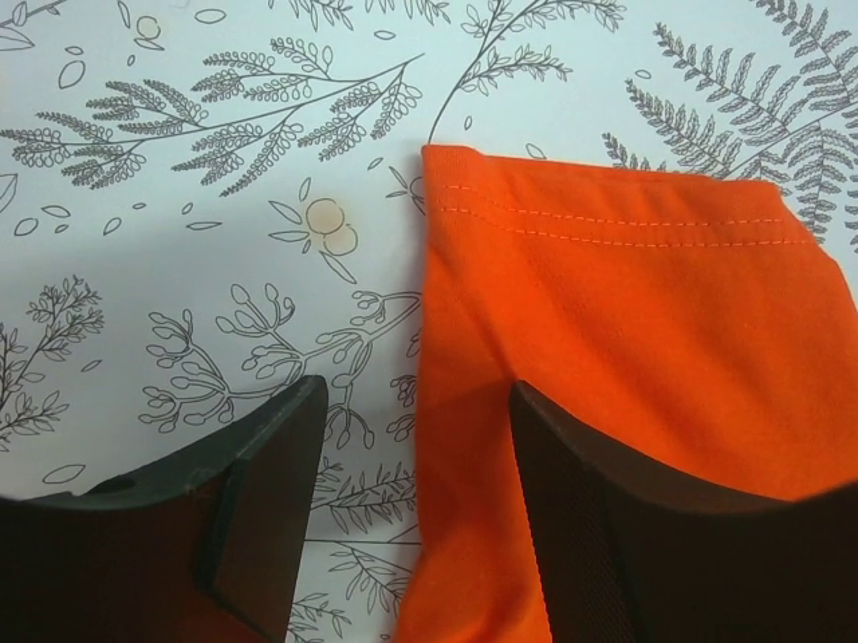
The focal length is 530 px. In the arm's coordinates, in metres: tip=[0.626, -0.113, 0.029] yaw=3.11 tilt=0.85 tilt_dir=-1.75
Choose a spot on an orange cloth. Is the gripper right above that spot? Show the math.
Orange cloth: at (668, 304)
Where the gripper would land: (410, 387)
Gap right in the picture ~ 0.080 m
Gap up in the picture ~ 0.025 m
Picture right, in the arm's axes = (cos(yaw), sin(yaw)) = (cos(3.11), sin(3.11)) = (-1.000, 0.032)
Picture up, in the arm's axes = (-sin(yaw), cos(yaw)) = (-0.032, -1.000)
Move = gap right * picture right + gap up * picture up = 0.080 * (-1.000, 0.032) + 0.025 * (-0.032, -1.000) = (-0.081, -0.022) m
Goal = tip + move = (0.626, -0.113) + (-0.081, -0.022) = (0.545, -0.135) m
Length of the move = sqrt((-0.081)**2 + (-0.022)**2) = 0.084 m
Lined up (within 0.02 m)? 0.084 >= 0.02, so no
